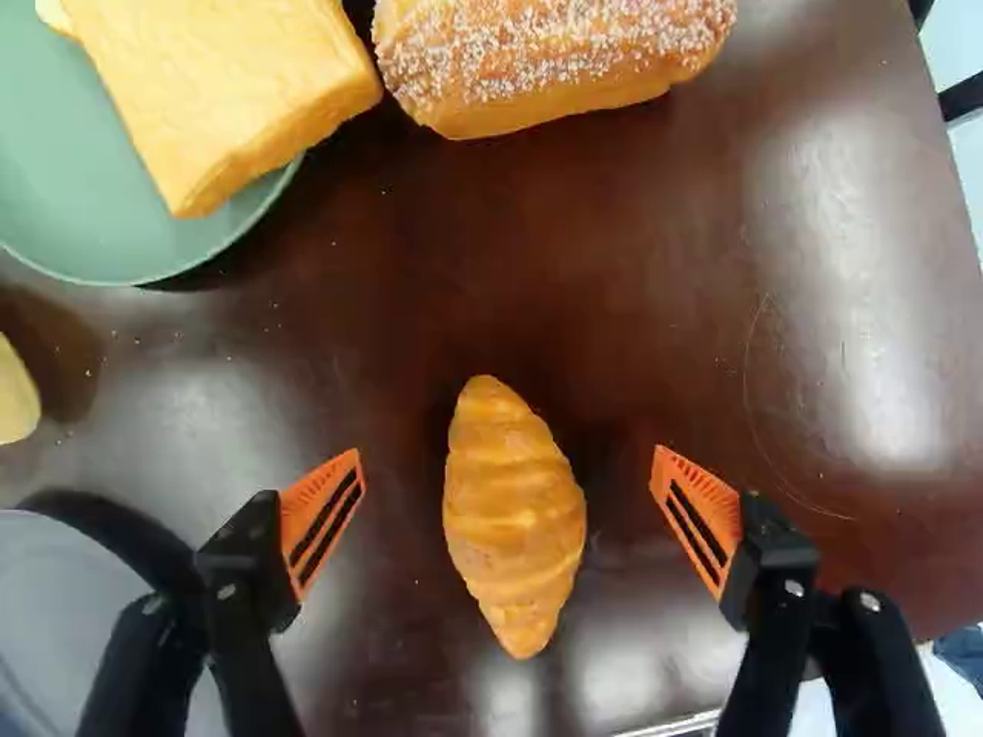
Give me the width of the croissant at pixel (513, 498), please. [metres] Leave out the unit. 0.066
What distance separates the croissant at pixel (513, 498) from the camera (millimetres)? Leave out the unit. 157
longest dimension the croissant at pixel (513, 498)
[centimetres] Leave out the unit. 12.3
